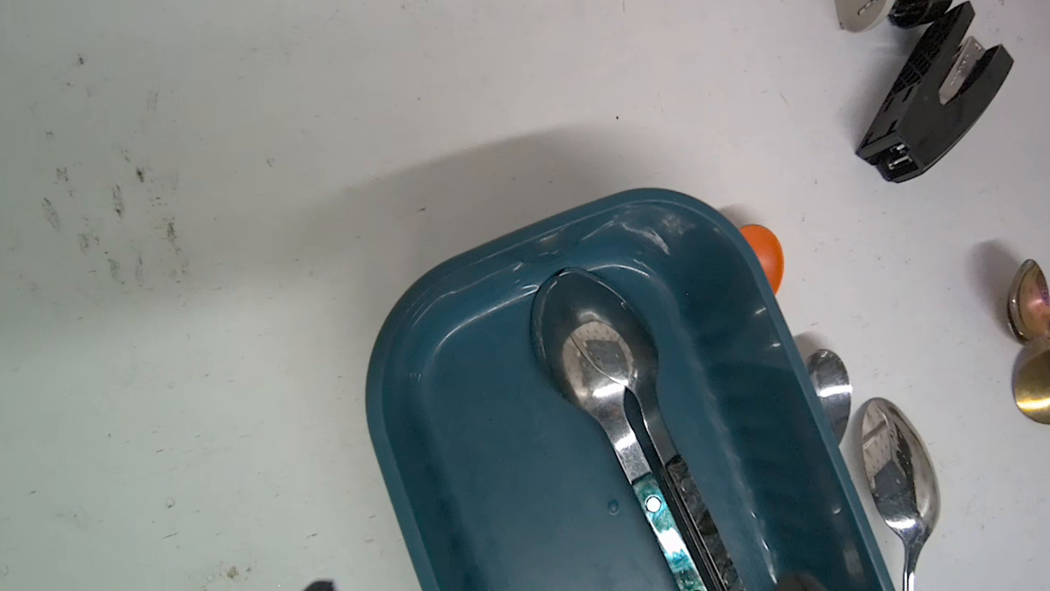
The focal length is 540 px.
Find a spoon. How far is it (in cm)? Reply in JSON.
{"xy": [898, 467], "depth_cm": 29.3}
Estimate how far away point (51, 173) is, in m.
0.236
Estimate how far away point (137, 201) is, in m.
0.241
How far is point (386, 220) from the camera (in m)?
0.262
